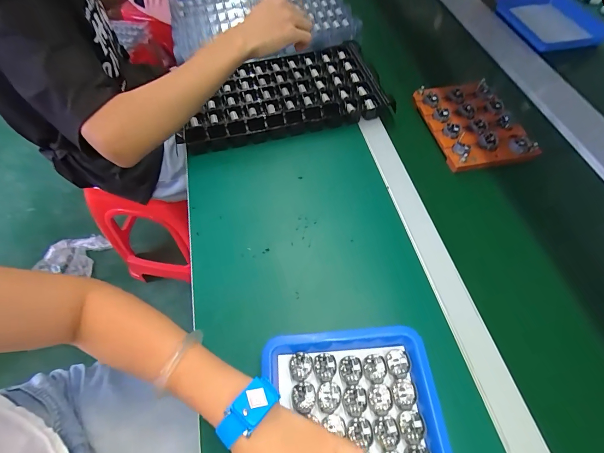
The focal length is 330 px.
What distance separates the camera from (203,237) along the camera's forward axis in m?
0.459

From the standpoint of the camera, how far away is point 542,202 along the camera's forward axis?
4.457ft

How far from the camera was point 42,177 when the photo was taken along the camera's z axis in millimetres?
1440

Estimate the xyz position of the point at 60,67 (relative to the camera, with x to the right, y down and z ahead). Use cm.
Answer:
(-30.1, -19.9, 41.6)

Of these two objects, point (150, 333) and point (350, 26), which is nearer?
point (150, 333)

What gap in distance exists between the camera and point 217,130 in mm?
542

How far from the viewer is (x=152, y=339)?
0.313 metres

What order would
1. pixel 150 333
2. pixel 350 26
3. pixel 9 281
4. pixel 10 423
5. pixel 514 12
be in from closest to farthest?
pixel 9 281 < pixel 150 333 < pixel 10 423 < pixel 350 26 < pixel 514 12

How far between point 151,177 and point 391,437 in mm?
639

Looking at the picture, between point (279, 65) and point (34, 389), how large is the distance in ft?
2.052

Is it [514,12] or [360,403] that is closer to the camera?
[360,403]

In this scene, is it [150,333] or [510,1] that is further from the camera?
[510,1]

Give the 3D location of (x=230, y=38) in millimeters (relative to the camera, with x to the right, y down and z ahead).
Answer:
(-95, -250, 442)

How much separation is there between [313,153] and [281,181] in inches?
3.24

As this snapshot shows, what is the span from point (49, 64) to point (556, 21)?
3.178ft

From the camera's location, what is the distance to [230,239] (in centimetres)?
45.4

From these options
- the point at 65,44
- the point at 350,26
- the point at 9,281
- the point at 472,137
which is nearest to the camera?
the point at 9,281

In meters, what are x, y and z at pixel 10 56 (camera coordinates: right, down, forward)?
(-0.389, -0.226, 0.444)

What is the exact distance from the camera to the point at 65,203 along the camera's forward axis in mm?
1364

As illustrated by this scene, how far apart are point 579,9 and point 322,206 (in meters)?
0.833

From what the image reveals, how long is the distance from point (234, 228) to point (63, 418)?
30.3cm

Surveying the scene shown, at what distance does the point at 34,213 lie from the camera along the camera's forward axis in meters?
1.361

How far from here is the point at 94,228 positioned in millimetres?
1308
